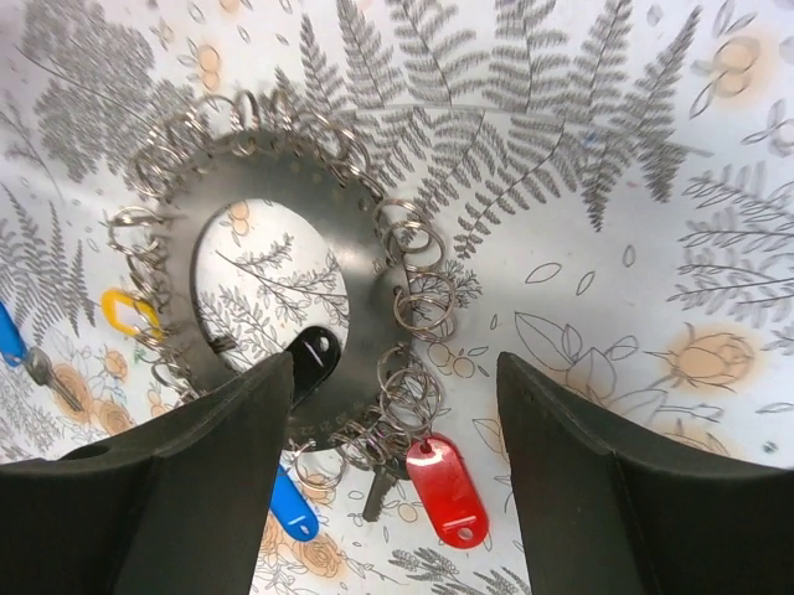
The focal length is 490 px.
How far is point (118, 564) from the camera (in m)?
0.06
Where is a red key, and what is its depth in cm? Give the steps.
Location: (434, 461)
Edge pixels: (423, 441), (473, 546)
Size in pixels = √((473 - 423)² + (546 - 441)²) = 116 px
Physical size ≈ 4.8 cm
Distance from the camera = focal length · physical size / size in pixels = 490 · 4.8 / 116 = 20.3 cm
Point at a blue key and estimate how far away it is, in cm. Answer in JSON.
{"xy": [290, 508], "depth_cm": 23.8}
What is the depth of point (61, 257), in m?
0.27
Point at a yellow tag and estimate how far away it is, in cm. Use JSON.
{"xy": [114, 296], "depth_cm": 25.8}
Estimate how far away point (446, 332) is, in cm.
18.1
